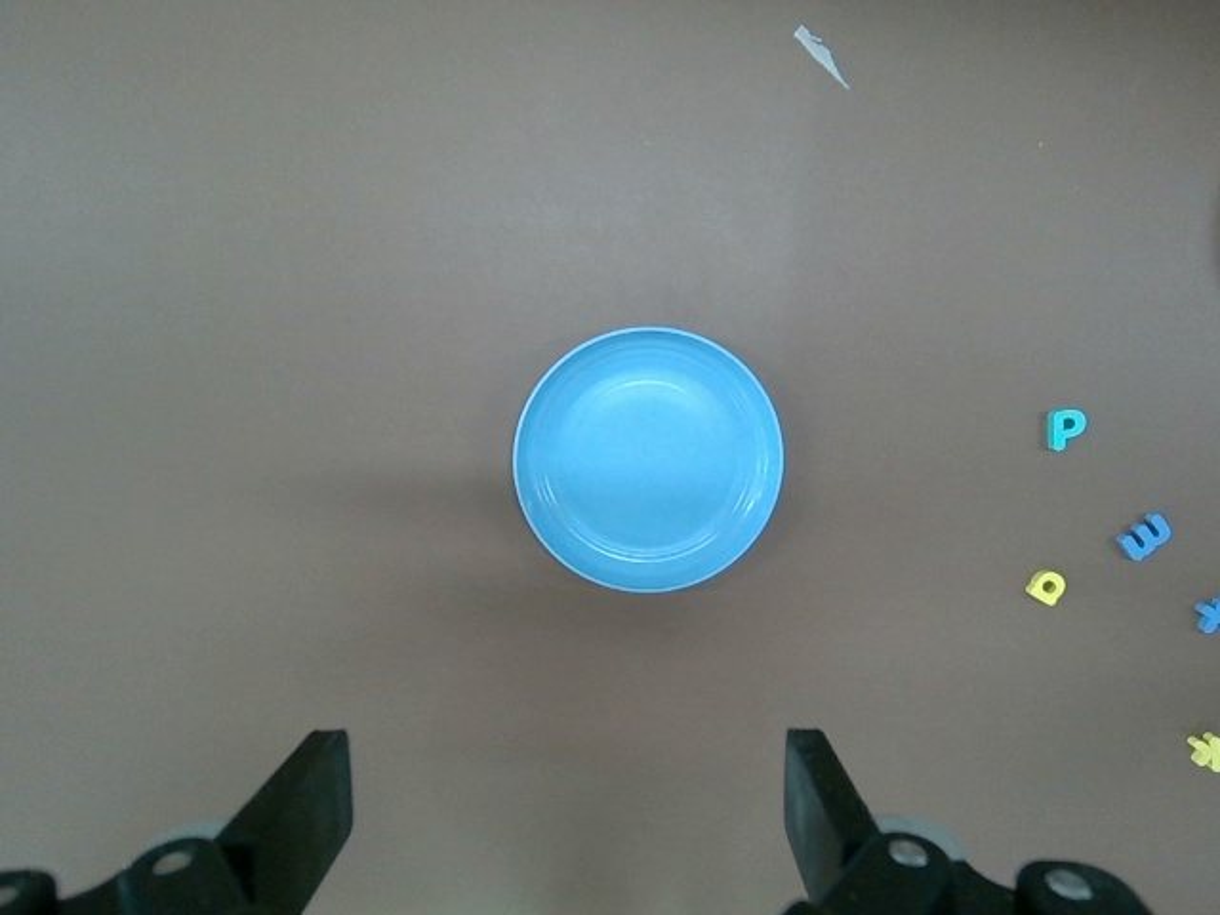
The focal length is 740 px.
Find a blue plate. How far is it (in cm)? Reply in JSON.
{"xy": [649, 462], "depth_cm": 55.9}
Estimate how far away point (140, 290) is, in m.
0.538
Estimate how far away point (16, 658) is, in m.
0.584
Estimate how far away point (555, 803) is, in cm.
61.3
